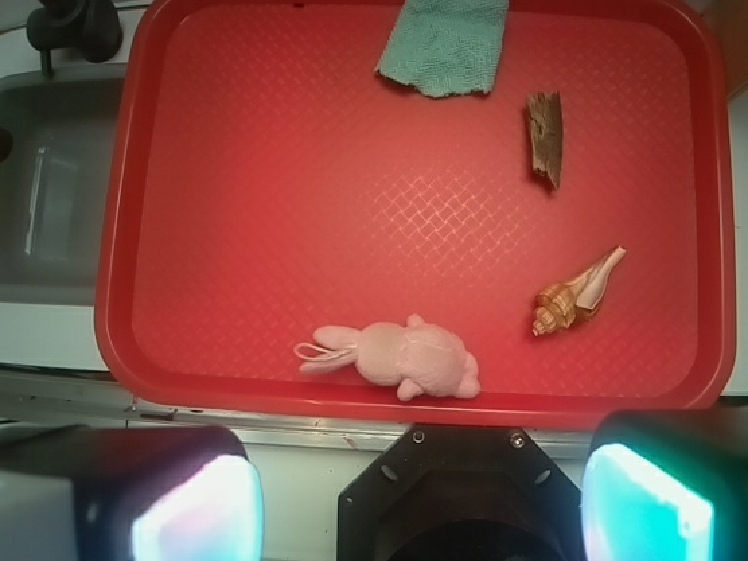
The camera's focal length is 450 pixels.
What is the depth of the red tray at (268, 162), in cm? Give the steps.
True size ≈ 41.9 cm
Opposite edges: (112, 179), (731, 213)
Apparent size = √((731 - 112)² + (213 - 179)²) = 620 px
Depth = focal length · true size / apparent size = 450 · 41.9 / 620 = 30.4 cm
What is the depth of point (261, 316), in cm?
29.7
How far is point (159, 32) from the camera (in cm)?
30.9
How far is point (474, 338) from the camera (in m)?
0.294
